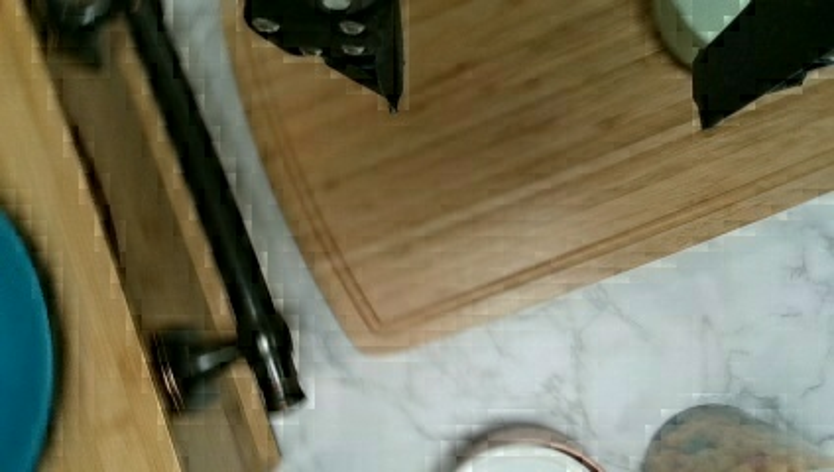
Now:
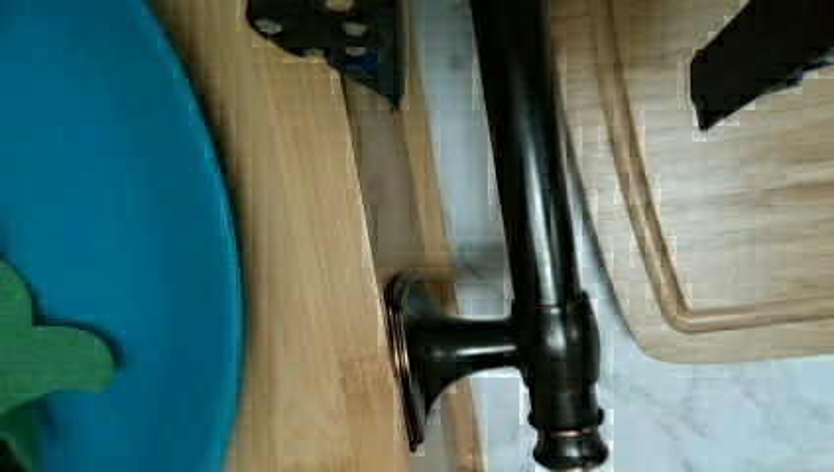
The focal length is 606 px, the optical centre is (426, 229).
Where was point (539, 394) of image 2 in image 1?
[258, 373]
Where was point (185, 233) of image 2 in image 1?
[26, 305]
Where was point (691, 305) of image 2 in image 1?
[383, 319]
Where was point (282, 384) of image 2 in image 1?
[90, 382]
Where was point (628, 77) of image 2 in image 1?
[316, 193]
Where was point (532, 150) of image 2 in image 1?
[228, 239]
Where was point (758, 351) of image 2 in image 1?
[427, 338]
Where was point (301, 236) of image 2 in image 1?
[90, 300]
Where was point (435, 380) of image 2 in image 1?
[194, 377]
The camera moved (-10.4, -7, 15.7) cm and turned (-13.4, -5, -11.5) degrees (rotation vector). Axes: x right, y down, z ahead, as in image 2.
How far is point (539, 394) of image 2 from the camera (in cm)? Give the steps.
Same point in image 1: (258, 373)
Lens distortion: small
Corrected for the turn = (258, 373) rotated by (13.4, 5, 11.5) degrees = (306, 199)
Parallax in x = 306 − 539 = -233 px
Pixels from centre = 306 − 426 = -120 px
Depth = (focal length × move right − pixels from centre × move ahead) / parallax = (606 × (-10.4) − (-120) × 15.7) / (-233) = (-6302.4 − (-1884)) / (-233) = -4418.4 / (-233) = 19.0 cm
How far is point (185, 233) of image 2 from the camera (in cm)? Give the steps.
Same point in image 1: (26, 305)
Lens distortion: small
Corrected for the turn = (26, 305) rotated by (13.4, 5, 11.5) degrees = (100, 90)
Parallax in y = 90 − 233 = -143 px
Pixels from centre = 90 − 229 = -139 px
Depth = (focal length × move down − pixels from centre × move ahead) / parallax = (606 × (-7) − (-139) × 15.7) / (-143) = (-4242 − (-2182.3)) / (-143) = -2059.7 / (-143) = 14.4 cm
